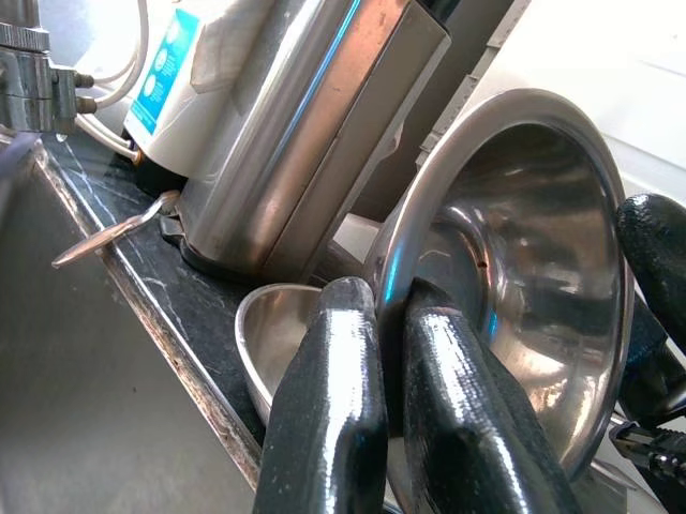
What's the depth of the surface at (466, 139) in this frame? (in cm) 8.2 centimeters
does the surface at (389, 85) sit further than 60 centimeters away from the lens no
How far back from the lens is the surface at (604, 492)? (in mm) 380 millimeters
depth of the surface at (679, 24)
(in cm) 47.2 centimeters
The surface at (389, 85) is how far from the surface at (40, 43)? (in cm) 20.9 centimeters
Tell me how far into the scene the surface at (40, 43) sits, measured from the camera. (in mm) 222 millimeters
